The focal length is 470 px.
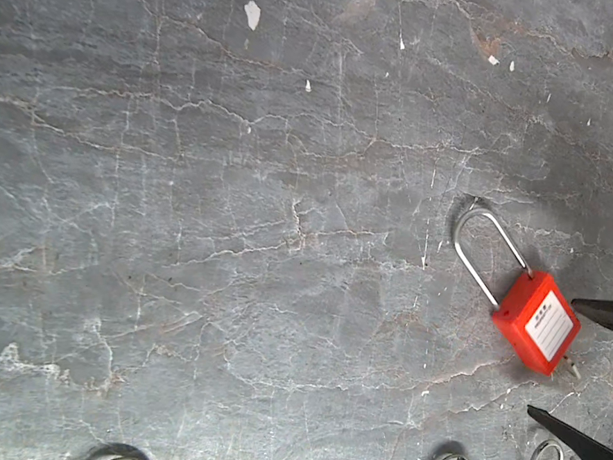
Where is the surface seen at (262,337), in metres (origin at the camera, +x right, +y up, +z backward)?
(-0.017, -0.045, -0.219)

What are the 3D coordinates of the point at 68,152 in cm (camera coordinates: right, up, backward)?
(-8.1, 2.6, -19.1)

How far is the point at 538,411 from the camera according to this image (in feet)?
0.81

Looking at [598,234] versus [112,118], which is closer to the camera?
[112,118]

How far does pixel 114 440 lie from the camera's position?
8.04 inches

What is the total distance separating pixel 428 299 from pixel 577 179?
0.13m

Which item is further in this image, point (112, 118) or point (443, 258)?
point (443, 258)

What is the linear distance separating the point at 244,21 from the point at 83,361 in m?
0.14

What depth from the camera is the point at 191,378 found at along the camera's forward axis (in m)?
0.21

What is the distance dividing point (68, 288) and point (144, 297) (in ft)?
0.08

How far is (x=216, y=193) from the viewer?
0.681 feet

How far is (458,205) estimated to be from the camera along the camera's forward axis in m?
0.25

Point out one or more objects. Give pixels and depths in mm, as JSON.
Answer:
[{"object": "key", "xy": [566, 370], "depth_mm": 284}]

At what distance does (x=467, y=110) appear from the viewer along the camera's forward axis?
9.54 inches

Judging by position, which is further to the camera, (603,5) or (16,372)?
(603,5)

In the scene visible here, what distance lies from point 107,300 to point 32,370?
0.105 feet

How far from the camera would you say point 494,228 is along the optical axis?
25.5cm

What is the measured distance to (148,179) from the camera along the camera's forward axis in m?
0.20
